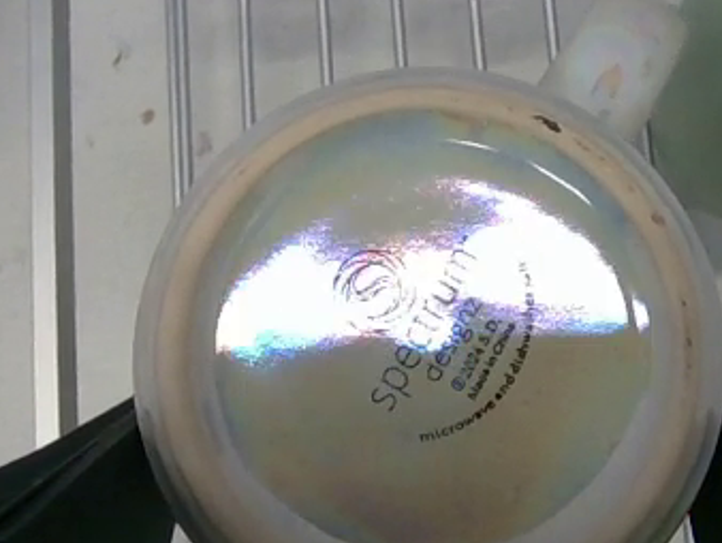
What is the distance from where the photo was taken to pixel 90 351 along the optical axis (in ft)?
1.036

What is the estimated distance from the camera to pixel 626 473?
0.360ft

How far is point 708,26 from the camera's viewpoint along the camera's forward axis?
0.584ft

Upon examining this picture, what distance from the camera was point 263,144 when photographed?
0.409 feet

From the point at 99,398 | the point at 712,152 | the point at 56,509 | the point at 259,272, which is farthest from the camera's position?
the point at 99,398

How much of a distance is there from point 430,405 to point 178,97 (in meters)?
0.236

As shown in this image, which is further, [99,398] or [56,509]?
[99,398]

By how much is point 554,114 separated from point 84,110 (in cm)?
25.4

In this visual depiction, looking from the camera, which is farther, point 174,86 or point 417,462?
point 174,86

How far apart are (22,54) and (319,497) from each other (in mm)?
282

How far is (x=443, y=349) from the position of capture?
0.116 m

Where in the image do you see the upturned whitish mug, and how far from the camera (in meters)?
(419, 298), 0.118 meters

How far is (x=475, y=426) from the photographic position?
0.374ft

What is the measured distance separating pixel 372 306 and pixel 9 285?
0.246 metres

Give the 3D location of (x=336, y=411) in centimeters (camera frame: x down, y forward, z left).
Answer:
(1.9, 11.7, 0.3)

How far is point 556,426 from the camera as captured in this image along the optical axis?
0.368 feet

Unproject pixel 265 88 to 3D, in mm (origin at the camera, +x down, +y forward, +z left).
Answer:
(-68, 318, 35)

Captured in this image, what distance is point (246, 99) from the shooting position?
0.315m
